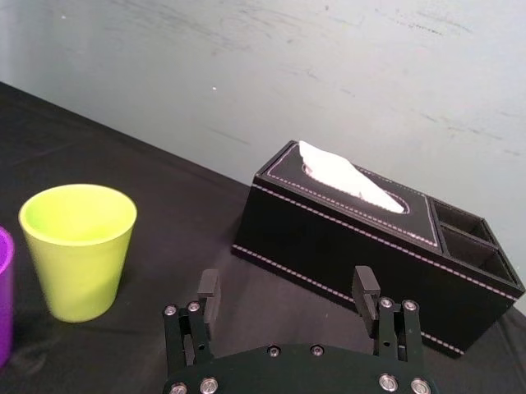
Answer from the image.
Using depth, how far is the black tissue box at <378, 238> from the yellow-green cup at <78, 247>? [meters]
Roughly 0.220 meters.
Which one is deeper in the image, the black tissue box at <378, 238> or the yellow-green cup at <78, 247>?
The black tissue box lies farther out.
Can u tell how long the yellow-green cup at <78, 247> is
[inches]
Roughly 3.7 inches.
